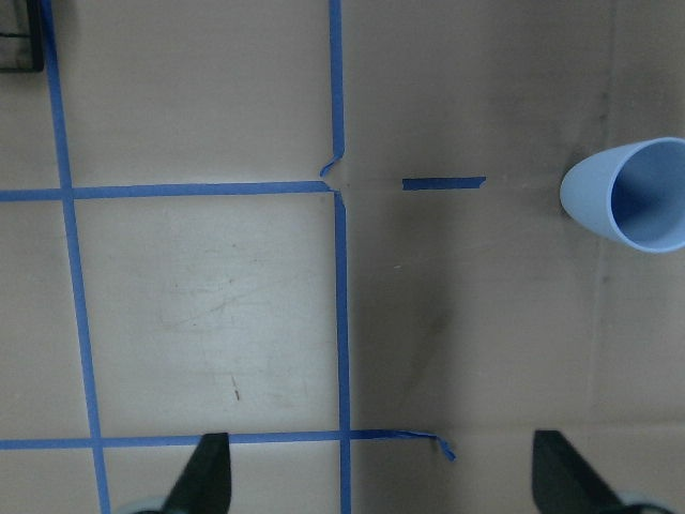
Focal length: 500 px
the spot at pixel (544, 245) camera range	45.4 centimetres
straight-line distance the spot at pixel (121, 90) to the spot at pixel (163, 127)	4.6 centimetres
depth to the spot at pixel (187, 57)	42.0 centimetres
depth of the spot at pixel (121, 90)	42.4 centimetres
